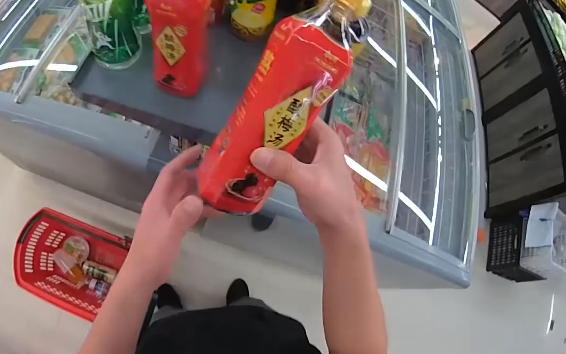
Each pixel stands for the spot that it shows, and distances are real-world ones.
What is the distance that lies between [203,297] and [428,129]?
1.193 m

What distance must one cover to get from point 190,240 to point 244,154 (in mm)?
1193

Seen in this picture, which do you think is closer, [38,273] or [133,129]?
[133,129]

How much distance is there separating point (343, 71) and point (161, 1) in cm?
17.2

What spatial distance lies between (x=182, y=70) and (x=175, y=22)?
7.9 cm

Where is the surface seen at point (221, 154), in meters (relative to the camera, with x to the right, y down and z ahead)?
(-0.052, -0.019, 0.274)

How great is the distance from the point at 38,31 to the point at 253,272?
1309 mm

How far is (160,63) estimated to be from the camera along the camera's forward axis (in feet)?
1.174

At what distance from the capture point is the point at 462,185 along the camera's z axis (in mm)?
998

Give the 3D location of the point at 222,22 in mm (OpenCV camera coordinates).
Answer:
(-80, -230, 447)

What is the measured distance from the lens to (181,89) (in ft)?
1.247

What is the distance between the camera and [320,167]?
0.278 metres

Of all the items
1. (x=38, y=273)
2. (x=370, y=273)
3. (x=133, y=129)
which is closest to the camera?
(x=370, y=273)

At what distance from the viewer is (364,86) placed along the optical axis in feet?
5.419

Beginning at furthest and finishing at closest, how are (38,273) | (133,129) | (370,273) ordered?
(38,273) > (133,129) > (370,273)

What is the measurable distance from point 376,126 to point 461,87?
0.523 m

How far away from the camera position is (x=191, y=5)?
266 millimetres

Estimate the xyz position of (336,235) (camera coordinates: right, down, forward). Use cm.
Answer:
(5.3, 5.6, 31.5)

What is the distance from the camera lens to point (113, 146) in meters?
0.658

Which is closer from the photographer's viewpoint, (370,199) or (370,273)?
(370,273)

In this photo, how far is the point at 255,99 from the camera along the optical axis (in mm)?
258

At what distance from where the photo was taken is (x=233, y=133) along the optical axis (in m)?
0.267
